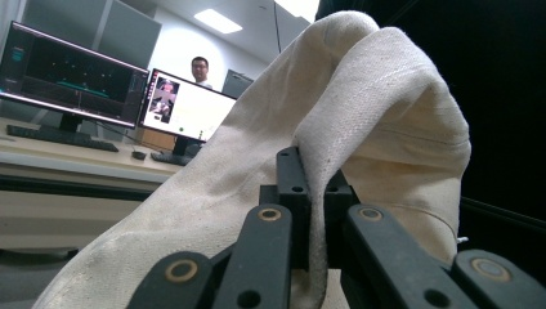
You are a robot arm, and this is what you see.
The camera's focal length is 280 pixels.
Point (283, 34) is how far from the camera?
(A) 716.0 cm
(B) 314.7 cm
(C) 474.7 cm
(C)
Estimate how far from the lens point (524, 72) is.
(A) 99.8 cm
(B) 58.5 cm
(A)
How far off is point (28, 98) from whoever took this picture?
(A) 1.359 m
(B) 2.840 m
(A)
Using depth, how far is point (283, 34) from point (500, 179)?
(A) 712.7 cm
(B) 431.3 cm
(B)
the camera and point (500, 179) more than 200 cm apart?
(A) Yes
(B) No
(B)
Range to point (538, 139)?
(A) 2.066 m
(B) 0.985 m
(B)
